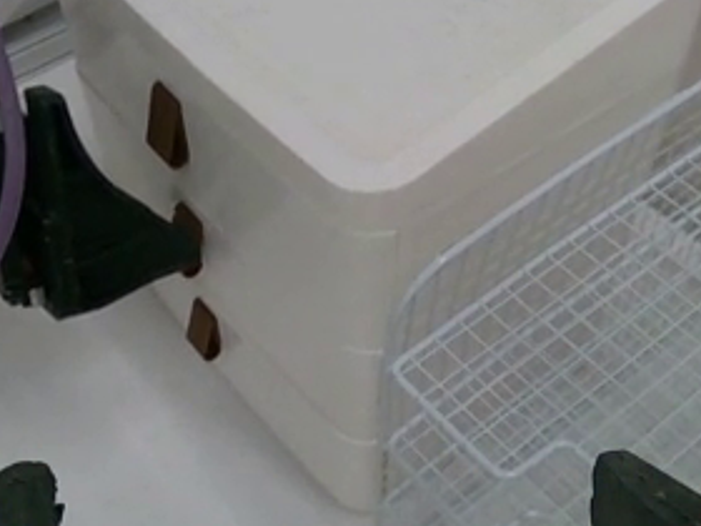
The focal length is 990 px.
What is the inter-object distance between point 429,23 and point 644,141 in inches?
4.06

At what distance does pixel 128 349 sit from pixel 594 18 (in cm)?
35.8

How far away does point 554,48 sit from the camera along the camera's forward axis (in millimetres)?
384

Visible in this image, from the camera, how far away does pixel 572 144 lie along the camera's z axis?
0.418 metres

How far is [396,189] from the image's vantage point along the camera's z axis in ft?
1.168

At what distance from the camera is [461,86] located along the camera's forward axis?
0.403 metres

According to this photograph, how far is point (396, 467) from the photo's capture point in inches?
17.62

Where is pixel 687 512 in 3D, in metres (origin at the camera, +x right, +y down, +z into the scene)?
(0.039, 0.029, 0.112)

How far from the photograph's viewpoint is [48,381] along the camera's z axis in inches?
23.78

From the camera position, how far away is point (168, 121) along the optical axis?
448 mm

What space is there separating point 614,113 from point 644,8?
51 mm

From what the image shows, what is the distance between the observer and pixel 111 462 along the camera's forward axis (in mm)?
567

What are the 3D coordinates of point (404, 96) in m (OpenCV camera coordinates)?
(0.021, -0.065, 0.400)

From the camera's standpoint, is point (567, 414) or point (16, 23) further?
point (16, 23)

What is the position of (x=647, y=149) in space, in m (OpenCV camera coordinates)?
(0.121, -0.046, 0.409)

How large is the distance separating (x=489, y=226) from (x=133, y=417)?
314 mm

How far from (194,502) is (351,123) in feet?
0.862

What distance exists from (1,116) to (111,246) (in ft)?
0.302

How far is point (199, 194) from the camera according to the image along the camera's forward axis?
47.7cm
